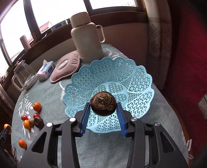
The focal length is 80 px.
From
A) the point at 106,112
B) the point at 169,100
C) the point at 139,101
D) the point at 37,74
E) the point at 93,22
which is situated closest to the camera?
the point at 106,112

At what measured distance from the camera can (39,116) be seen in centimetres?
20.4

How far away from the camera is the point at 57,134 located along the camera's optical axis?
0.200 ft

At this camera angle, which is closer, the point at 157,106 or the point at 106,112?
the point at 106,112

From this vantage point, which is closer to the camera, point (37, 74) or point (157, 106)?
point (157, 106)

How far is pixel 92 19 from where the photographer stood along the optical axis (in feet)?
1.407

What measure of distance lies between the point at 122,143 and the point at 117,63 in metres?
0.214

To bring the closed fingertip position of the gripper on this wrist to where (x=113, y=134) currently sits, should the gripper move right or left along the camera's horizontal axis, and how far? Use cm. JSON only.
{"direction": "right", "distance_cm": 2.3}

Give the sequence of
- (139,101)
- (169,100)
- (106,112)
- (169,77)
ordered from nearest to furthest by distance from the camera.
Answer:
(106,112) < (139,101) < (169,77) < (169,100)

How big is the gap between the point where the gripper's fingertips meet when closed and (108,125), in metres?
0.044

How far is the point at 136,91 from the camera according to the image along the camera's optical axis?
0.187 meters

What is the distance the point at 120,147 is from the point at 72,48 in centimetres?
63.3

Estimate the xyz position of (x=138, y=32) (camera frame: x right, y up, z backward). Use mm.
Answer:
(332, 492, -568)

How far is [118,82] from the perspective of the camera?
0.236 m

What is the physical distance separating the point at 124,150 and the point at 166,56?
85.4 cm

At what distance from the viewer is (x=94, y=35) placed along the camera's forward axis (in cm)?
29.3

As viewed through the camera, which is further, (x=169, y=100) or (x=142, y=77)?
(x=169, y=100)

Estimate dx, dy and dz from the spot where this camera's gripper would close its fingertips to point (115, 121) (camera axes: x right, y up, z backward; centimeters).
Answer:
(2.5, -3.9, -2.3)

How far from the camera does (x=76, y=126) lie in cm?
7.0

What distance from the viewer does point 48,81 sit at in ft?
1.136

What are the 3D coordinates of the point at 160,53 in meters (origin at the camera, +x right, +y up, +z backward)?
(0.571, 0.314, -0.593)

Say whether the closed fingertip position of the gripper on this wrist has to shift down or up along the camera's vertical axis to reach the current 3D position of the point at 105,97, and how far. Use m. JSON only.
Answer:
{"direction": "up", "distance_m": 0.019}

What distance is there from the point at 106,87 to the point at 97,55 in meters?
0.187

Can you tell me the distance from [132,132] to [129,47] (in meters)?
0.757

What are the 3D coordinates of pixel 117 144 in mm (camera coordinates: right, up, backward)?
(30, -122, -126)

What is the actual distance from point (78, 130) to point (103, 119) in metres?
0.107

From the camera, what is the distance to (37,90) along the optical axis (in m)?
0.316
